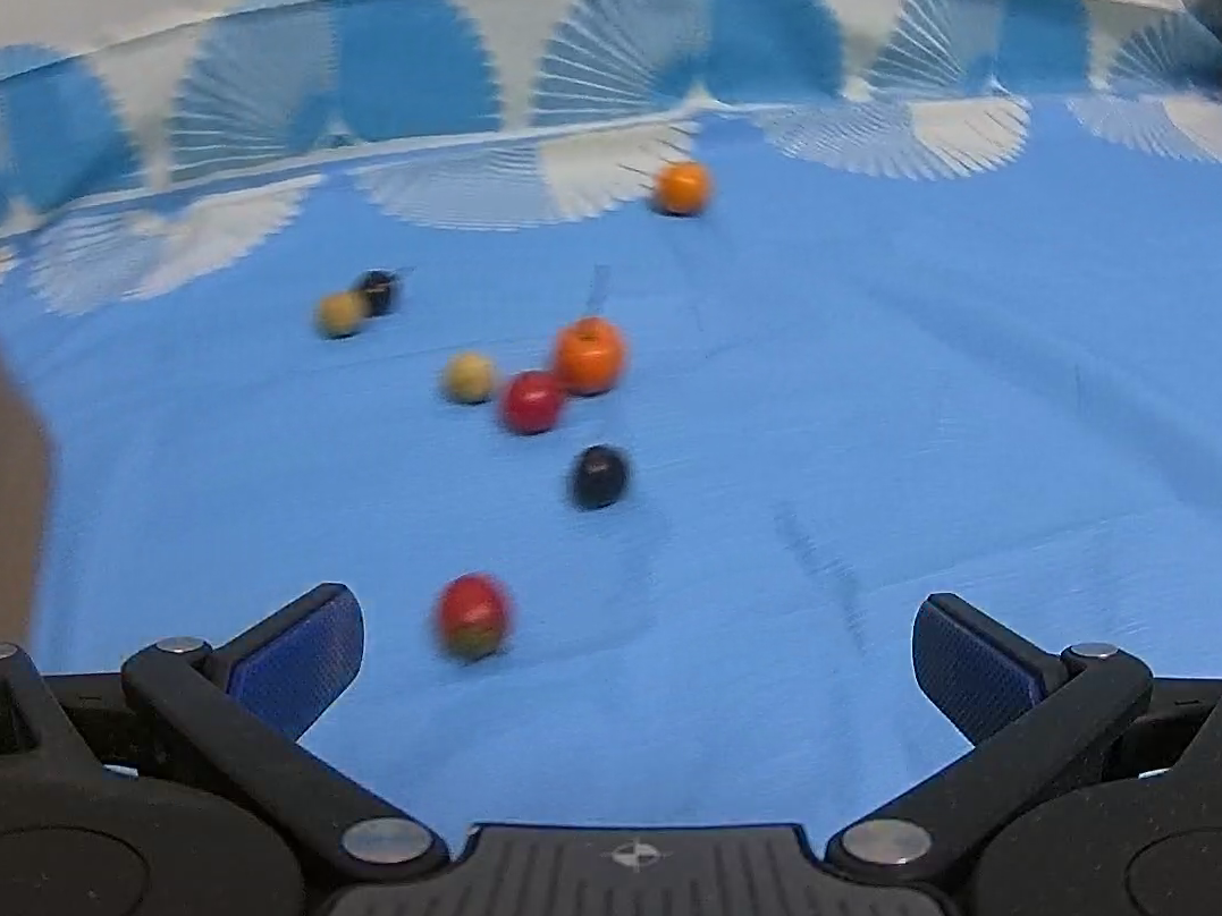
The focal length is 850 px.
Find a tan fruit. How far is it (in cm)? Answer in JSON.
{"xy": [466, 378], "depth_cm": 42.9}
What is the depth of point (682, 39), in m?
0.653
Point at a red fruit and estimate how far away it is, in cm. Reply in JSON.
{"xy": [531, 400], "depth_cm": 41.2}
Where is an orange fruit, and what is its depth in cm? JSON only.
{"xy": [588, 355], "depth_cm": 43.0}
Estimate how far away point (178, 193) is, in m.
0.606
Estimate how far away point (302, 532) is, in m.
0.371
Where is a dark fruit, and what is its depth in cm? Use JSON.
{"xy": [599, 477], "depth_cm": 37.2}
